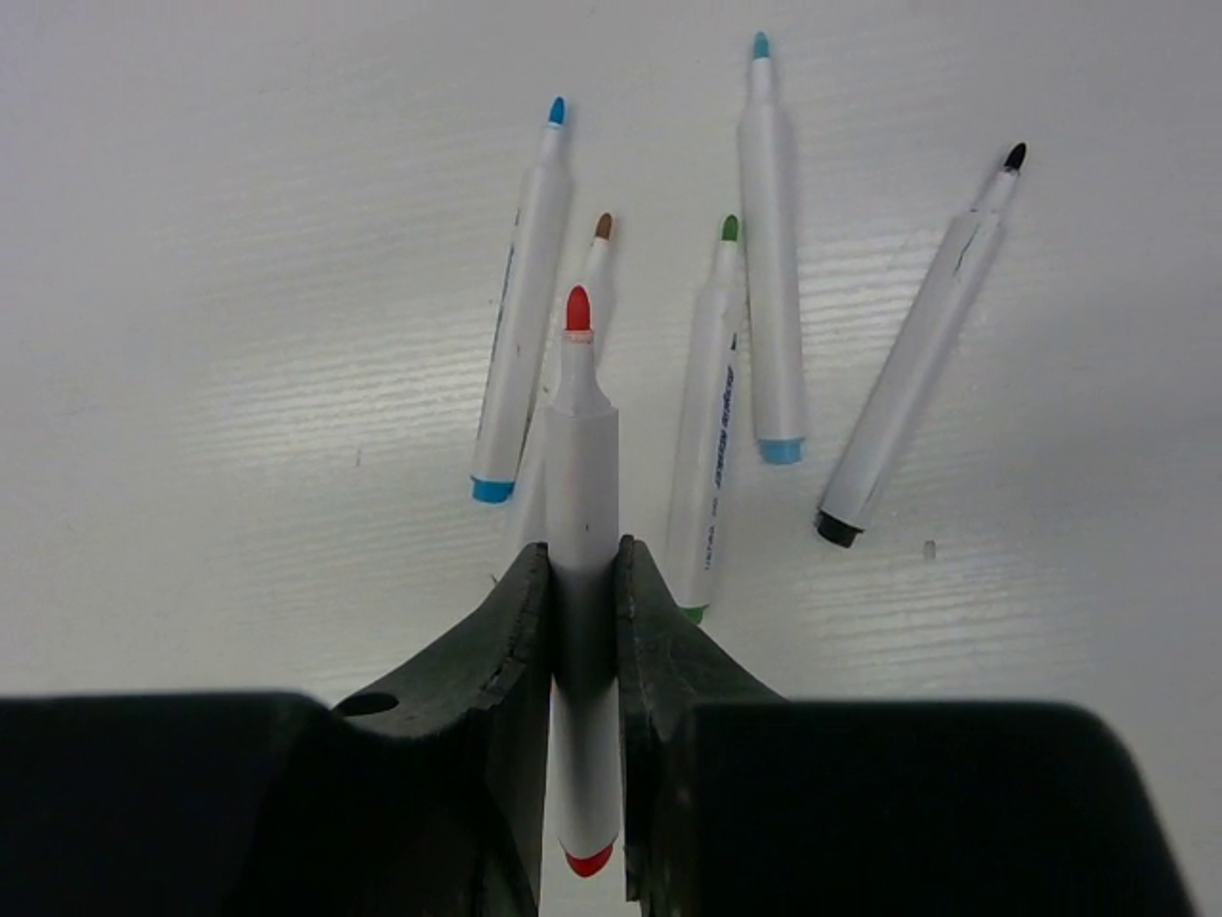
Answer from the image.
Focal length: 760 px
How wide is the white-barrelled pen located at (898,402) where the fingers would close on it? (Unit: cm) Around 1.3 centimetres, I'd say.
How long is the white-barrelled pen located at (898,402) in reality? (Unit: cm) Looks like 11.3 centimetres.
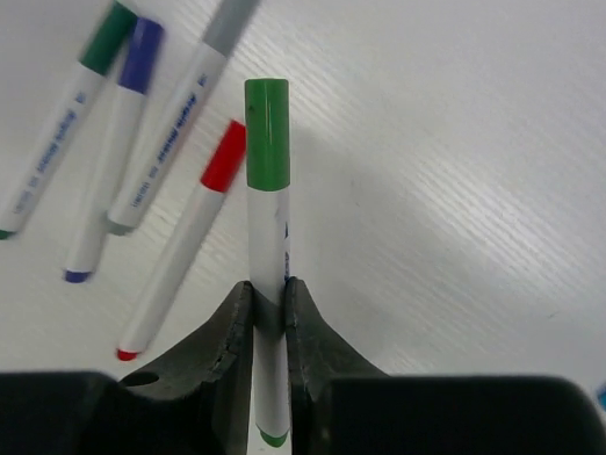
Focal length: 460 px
How wide is the light green pen located at (266,95) where the fingers would close on it? (Unit: cm) Around 1.2 centimetres, I'd say.
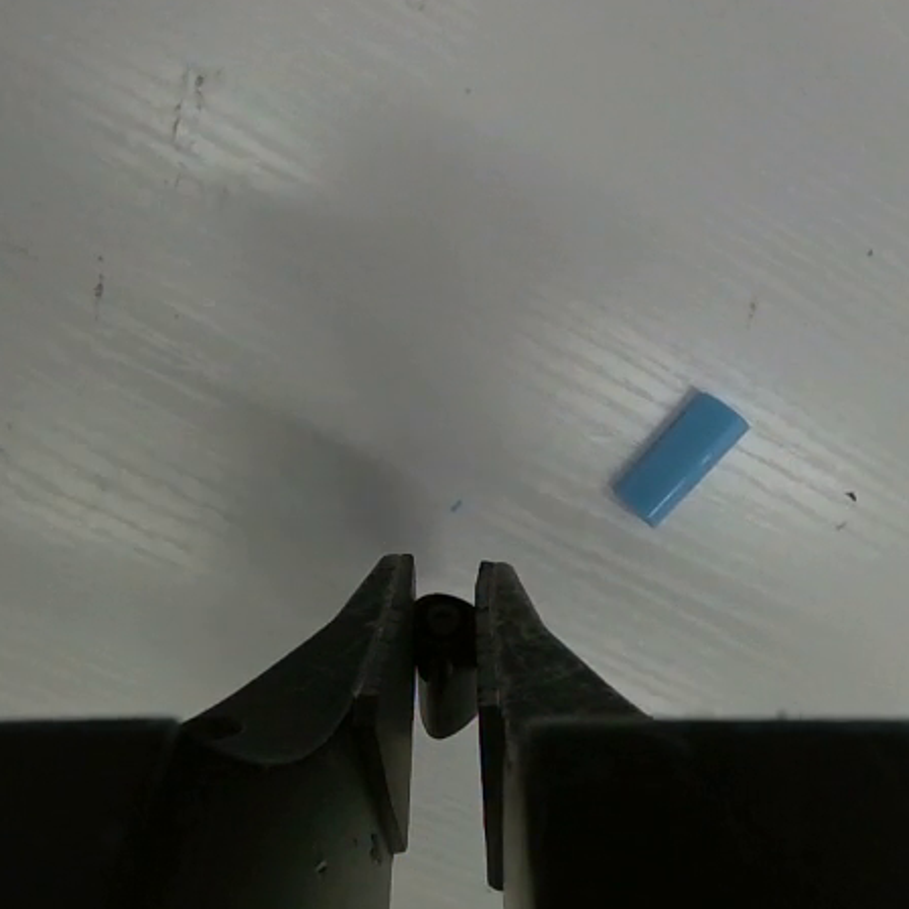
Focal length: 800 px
How wide is the light blue cap where the fingers would close on it? (Unit: cm) Around 1.3 centimetres, I'd say.
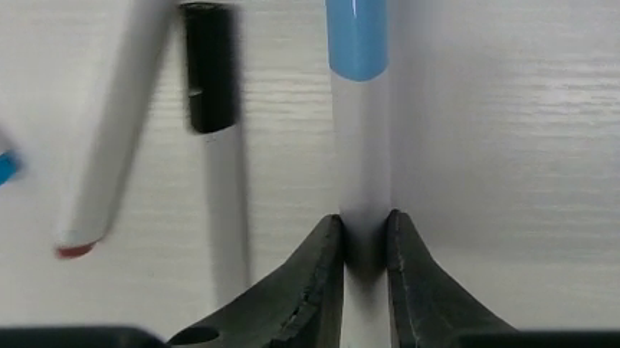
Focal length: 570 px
How wide is the black cap where the fingers would close on it? (Unit: cm) Around 1.2 centimetres, I'd say.
